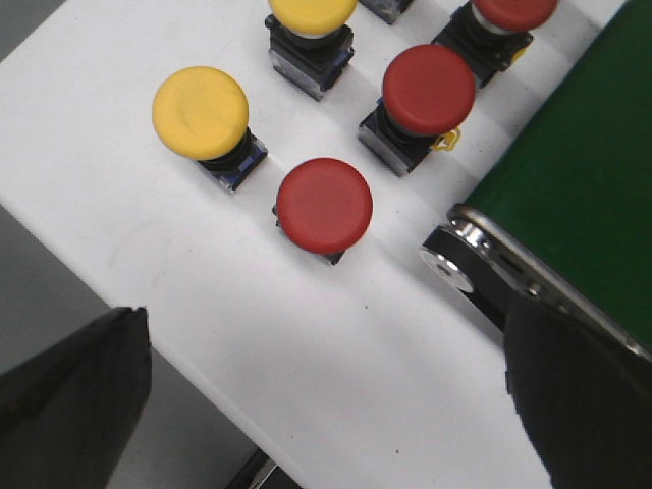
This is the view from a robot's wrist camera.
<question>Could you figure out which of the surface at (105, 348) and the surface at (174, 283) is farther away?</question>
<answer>The surface at (174, 283)</answer>
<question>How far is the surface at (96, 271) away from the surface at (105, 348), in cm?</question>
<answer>~19.8cm</answer>
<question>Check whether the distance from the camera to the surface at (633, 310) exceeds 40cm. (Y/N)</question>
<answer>N</answer>
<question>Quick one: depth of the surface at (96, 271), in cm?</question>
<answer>~26.0cm</answer>
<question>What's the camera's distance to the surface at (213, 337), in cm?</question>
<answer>~25.7cm</answer>
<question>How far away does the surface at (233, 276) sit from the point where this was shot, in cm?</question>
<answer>~26.2cm</answer>
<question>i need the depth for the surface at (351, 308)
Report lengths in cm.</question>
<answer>~26.2cm</answer>
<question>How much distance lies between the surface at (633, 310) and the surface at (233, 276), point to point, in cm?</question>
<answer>~18.1cm</answer>
